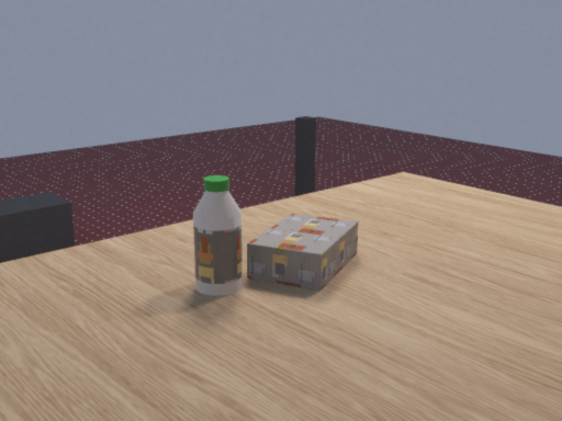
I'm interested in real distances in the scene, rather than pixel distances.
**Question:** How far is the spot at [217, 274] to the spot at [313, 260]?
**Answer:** 117 mm

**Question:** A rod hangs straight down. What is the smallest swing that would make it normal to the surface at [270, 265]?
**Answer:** 90°

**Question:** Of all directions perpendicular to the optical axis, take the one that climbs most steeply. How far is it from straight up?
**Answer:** 16°

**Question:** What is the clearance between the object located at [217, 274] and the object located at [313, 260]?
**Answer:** 13 mm

